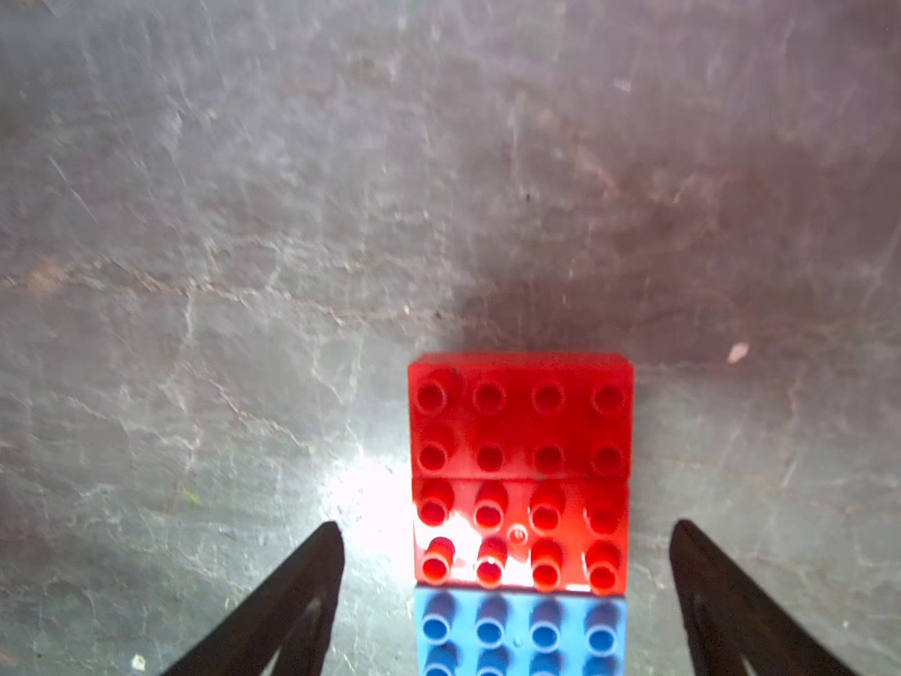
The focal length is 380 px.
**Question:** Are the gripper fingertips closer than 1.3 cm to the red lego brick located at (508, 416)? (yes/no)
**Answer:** no

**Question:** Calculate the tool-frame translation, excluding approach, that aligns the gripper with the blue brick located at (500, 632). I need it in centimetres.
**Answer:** left by 0.3 cm / down by 3.6 cm

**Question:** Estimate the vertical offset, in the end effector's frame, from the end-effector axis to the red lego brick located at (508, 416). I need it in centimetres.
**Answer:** up by 2.0 cm

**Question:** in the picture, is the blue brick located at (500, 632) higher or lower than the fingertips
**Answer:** lower

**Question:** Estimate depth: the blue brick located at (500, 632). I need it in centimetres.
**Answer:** 11.1 cm

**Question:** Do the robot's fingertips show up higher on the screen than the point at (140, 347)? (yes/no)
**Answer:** no

